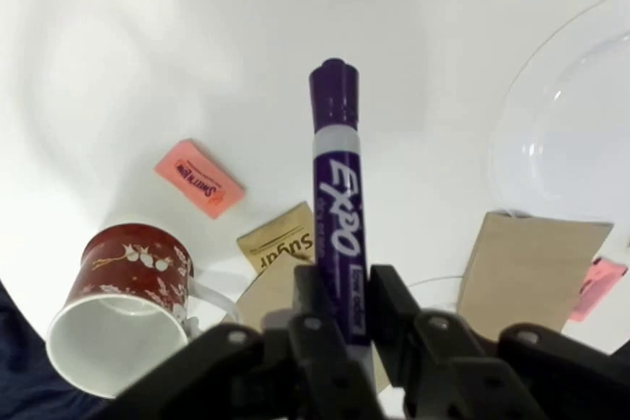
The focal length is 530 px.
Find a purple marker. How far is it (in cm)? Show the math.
Pixel: (338, 192)
Edges: (314, 203), (362, 201)
Size in the image = √((362 − 314)² + (203 − 201)²) = 48 px
Physical size ≈ 1.6 cm
Depth = focal length × physical size ÷ size in the image = 530 × 1.6 ÷ 48 = 17.7 cm
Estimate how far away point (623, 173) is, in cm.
40.0
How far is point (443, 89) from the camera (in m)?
0.362
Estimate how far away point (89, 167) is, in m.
0.381
